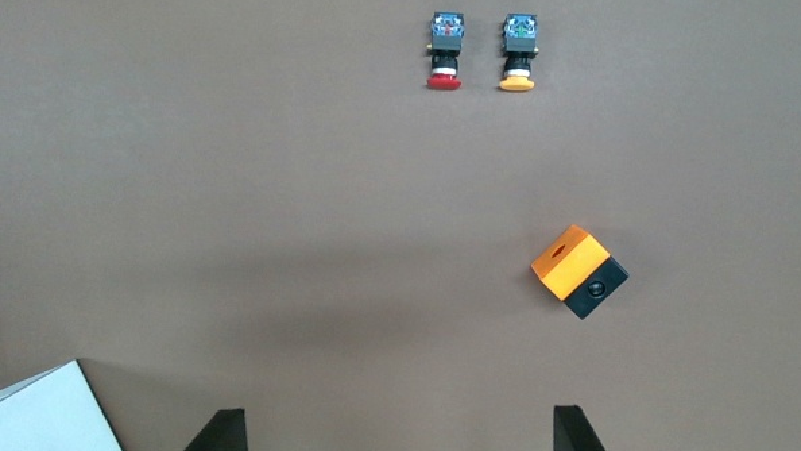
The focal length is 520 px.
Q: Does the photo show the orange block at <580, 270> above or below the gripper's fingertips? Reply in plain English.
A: The orange block at <580, 270> appears above the gripper's fingertips in the photo.
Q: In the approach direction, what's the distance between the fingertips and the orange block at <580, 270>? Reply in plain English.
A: 15.4 inches in the pointing direction.
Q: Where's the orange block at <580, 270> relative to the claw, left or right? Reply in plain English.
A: Hmm, right.
